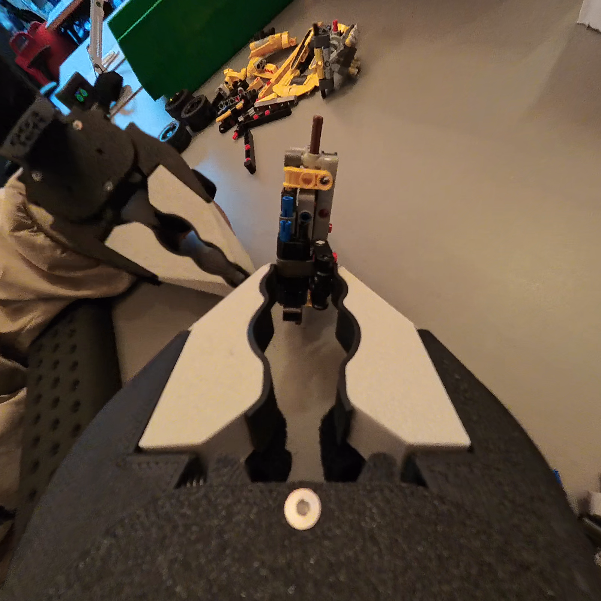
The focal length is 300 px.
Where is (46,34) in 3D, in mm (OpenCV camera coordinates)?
(-1818, -1920, 2229)

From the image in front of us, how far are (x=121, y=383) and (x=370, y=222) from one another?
0.810ft

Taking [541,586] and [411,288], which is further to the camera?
[411,288]

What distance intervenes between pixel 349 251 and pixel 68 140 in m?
0.20

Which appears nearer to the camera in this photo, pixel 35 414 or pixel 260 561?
pixel 260 561

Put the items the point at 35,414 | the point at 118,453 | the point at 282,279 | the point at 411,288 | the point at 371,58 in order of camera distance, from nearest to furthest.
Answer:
1. the point at 118,453
2. the point at 282,279
3. the point at 411,288
4. the point at 35,414
5. the point at 371,58

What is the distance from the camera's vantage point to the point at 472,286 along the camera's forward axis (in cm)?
16.5

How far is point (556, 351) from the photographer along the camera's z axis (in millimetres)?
135

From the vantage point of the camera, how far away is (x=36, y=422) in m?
0.27

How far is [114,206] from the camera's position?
210 mm

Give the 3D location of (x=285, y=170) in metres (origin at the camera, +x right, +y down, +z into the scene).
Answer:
(-0.006, -0.058, 0.134)

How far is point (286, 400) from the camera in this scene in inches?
7.39

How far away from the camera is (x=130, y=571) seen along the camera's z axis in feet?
0.14

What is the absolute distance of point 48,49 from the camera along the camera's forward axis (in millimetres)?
2271

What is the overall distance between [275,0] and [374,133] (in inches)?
15.04

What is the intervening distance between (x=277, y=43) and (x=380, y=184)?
0.30m

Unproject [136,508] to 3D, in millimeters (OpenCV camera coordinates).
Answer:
(-29, 36, 54)

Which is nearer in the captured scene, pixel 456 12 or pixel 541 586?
pixel 541 586

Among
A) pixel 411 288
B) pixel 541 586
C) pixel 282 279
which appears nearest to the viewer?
pixel 541 586

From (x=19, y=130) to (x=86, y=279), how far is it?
6.58 inches

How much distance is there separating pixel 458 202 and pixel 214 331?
17.7cm

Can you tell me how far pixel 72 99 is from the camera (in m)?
0.73

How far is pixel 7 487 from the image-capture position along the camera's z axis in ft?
0.84
